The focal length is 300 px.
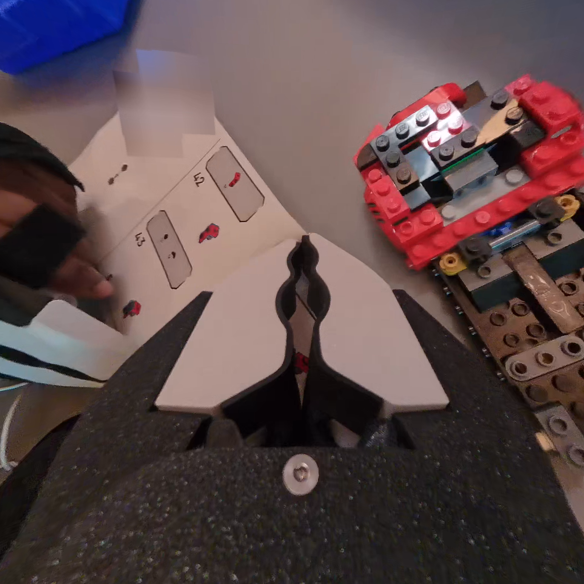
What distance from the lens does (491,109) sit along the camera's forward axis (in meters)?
0.10

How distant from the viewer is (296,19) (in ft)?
0.55

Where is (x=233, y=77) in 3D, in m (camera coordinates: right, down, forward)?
(-0.036, -0.138, 0.182)

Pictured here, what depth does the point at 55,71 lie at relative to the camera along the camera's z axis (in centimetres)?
27.6

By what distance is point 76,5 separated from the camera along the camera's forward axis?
197 mm

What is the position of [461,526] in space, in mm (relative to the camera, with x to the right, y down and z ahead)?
(25, 33, 47)

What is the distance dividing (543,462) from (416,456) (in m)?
0.02

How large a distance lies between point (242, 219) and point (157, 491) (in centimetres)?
13.0

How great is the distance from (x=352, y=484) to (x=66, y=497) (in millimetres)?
47

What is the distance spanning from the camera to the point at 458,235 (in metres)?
0.10

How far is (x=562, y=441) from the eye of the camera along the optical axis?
3.51 inches

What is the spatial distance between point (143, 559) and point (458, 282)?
11.7 centimetres

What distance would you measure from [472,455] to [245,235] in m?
0.13

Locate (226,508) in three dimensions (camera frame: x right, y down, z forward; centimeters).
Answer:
(-1.0, 3.2, 5.0)

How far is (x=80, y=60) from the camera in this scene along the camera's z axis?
0.858 ft

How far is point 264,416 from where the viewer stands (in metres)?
0.08

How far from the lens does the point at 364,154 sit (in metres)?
0.11

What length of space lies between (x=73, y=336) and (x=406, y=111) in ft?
0.54
